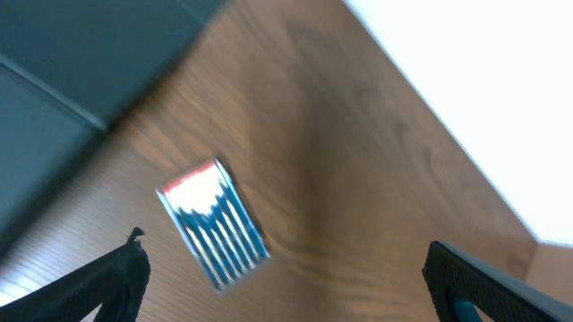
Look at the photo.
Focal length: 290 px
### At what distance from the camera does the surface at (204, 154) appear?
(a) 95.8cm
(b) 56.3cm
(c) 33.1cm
(c) 33.1cm

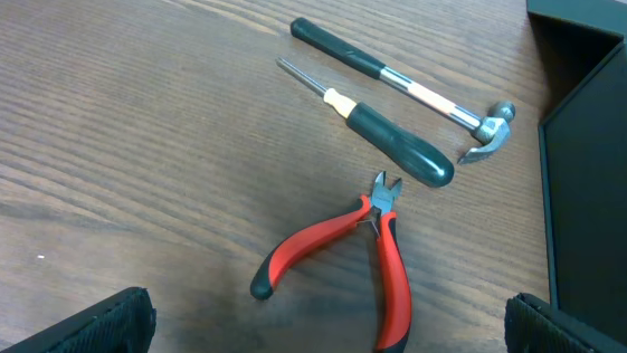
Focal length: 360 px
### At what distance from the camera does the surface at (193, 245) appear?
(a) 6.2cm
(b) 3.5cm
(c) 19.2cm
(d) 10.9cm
(c) 19.2cm

